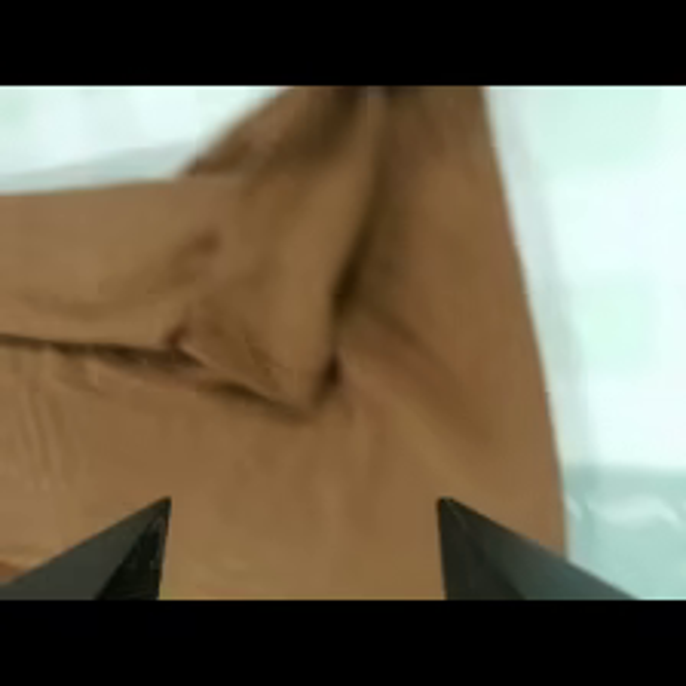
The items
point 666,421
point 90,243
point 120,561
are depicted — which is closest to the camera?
point 120,561

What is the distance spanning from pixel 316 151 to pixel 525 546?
21.2cm

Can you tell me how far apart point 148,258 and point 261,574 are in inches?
7.34

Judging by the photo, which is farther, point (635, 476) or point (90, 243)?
point (90, 243)

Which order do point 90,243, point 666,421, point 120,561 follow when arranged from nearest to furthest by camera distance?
point 120,561 → point 666,421 → point 90,243

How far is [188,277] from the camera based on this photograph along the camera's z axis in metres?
0.371

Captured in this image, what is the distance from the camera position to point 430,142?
288 mm

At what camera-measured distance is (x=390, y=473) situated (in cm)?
33.7

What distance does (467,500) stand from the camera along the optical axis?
12.53 inches

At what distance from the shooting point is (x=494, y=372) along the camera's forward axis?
0.983 feet

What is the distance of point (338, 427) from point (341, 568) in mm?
76

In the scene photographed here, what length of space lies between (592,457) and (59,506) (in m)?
0.344

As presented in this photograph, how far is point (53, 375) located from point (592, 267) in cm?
33.0

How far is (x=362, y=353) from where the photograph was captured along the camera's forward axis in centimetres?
32.7

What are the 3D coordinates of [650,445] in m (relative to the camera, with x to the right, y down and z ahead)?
(0.138, 0.025, 0.276)

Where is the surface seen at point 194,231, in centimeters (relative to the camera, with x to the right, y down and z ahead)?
(-5.3, -7.7, 35.9)

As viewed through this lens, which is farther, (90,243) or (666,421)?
(90,243)

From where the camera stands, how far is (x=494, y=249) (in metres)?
0.286

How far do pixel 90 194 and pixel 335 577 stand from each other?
0.250 metres

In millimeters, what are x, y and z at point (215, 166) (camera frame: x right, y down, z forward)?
(-41, -107, 349)

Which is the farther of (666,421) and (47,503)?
(47,503)

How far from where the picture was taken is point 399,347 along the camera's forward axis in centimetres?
32.0

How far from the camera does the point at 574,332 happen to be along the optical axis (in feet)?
0.919
